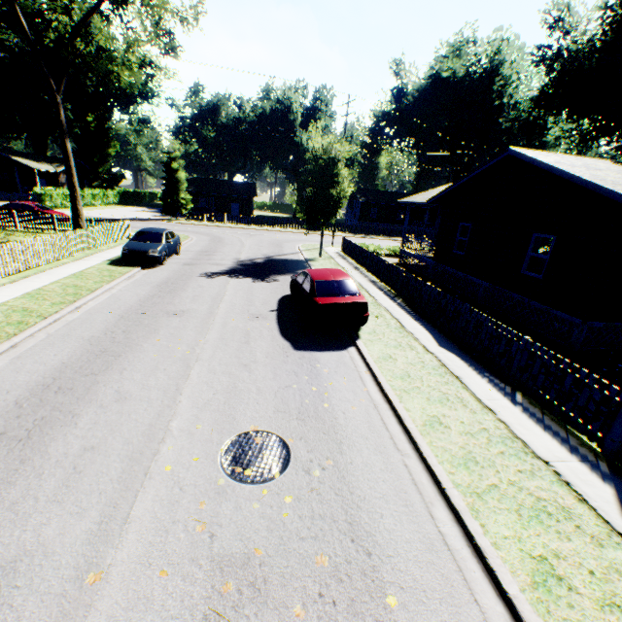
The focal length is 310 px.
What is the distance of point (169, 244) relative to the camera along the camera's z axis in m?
17.3

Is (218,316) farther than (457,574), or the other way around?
(218,316)

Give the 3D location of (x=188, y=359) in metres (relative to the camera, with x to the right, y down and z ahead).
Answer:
(-3.06, 1.20, 7.73)

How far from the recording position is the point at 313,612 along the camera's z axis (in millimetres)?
3219

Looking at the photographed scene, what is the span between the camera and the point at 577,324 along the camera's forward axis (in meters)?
10.4

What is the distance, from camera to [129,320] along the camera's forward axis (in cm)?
961

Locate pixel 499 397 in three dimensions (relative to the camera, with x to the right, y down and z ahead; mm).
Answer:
(4341, 2008, 7180)

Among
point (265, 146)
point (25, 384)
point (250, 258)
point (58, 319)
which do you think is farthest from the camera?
point (265, 146)

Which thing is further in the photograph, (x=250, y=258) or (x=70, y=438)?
(x=250, y=258)

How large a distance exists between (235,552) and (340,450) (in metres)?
2.23

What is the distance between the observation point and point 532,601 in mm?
3404

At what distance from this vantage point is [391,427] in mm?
6059

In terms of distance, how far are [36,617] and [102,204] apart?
58.1m

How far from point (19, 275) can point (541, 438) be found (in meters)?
18.1

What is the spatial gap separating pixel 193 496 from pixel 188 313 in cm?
717

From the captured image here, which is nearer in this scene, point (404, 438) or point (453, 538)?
point (453, 538)

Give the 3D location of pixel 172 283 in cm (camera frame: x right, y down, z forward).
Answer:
(-608, -122, 1365)

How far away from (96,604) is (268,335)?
22.2 feet

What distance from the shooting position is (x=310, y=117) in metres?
58.8

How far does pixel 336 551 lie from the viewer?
12.5 ft

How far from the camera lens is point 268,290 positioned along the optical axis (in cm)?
1398

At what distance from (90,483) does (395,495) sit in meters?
4.35

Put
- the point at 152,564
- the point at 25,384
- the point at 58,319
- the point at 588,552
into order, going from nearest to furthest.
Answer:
the point at 152,564, the point at 588,552, the point at 25,384, the point at 58,319
